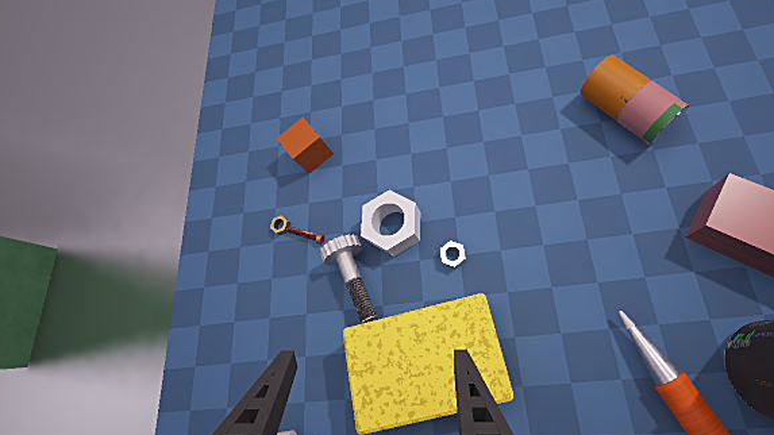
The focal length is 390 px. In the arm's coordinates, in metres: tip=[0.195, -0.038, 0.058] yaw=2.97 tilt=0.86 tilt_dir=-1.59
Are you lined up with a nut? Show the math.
Nut: pixel (450, 247)
Where the gripper would land if lowered vertically: (433, 353)
Gap right in the picture ≈ 0.009 m
Gap up in the picture ≈ 0.069 m
Picture right, in the arm's axes = (cos(yaw), sin(yaw)) = (cos(2.97), sin(2.97)) = (-0.985, 0.171)
Picture up, in the arm's axes = (-sin(yaw), cos(yaw)) = (-0.171, -0.985)
Move = gap right * picture right + gap up * picture up = 0.009 * (-0.985, 0.171) + 0.069 * (-0.171, -0.985) = (-0.021, -0.066) m
New position = tip + move = (0.195, -0.038) + (-0.021, -0.066) = (0.174, -0.104) m
Length of the move = sqrt((-0.021)^2 + (-0.066)^2) = 0.069 m
Lined up (within 0.02 m)? 0.069 >= 0.02, so no
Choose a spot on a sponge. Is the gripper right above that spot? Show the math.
Sponge: pixel (420, 362)
Where the gripper would land if lowered vertically: (433, 353)
Gap right in the picture ≈ -0.007 m
Gap up in the picture ≈ -0.004 m
Picture right, in the arm's axes = (cos(yaw), sin(yaw)) = (cos(2.97), sin(2.97)) = (-0.985, 0.171)
Picture up, in the arm's axes = (-sin(yaw), cos(yaw)) = (-0.171, -0.985)
Move = gap right * picture right + gap up * picture up = -0.007 * (-0.985, 0.171) + (-0.004) * (-0.171, -0.985) = (0.008, 0.003) m
New position = tip + move = (0.195, -0.038) + (0.008, 0.003) = (0.203, -0.035) m
Length of the move = sqrt(0.008^2 + 0.003^2) = 0.009 m
Lined up (within 0.02 m)? 0.009 < 0.02, so yes
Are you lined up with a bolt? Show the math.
Bolt: pixel (350, 273)
Where the gripper would land if lowered vertically: (433, 353)
Gap right in the picture ≈ -0.059 m
Gap up in the picture ≈ 0.052 m
Picture right, in the arm's axes = (cos(yaw), sin(yaw)) = (cos(2.97), sin(2.97)) = (-0.985, 0.171)
Picture up, in the arm's axes = (-sin(yaw), cos(yaw)) = (-0.171, -0.985)
Move = gap right * picture right + gap up * picture up = -0.059 * (-0.985, 0.171) + 0.052 * (-0.171, -0.985) = (0.049, -0.061) m
New position = tip + move = (0.195, -0.038) + (0.049, -0.061) = (0.244, -0.099) m
Length of the move = sqrt(0.049^2 + (-0.061)^2) = 0.078 m
Lined up (within 0.02 m)? 0.078 >= 0.02, so no
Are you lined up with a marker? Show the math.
Marker: pixel (686, 403)
Where the gripper would land if lowered vertically: (433, 353)
Gap right in the picture ≈ 0.134 m
Gap up in the picture ≈ -0.027 m
Picture right, in the arm's axes = (cos(yaw), sin(yaw)) = (cos(2.97), sin(2.97)) = (-0.985, 0.171)
Picture up, in the arm's axes = (-sin(yaw), cos(yaw)) = (-0.171, -0.985)
Move = gap right * picture right + gap up * picture up = 0.134 * (-0.985, 0.171) + (-0.027) * (-0.171, -0.985) = (-0.127, 0.050) m
New position = tip + move = (0.195, -0.038) + (-0.127, 0.050) = (0.068, 0.012) m
Length of the move = sqrt((-0.127)^2 + 0.050^2) = 0.136 m
Lined up (within 0.02 m)? 0.136 >= 0.02, so no
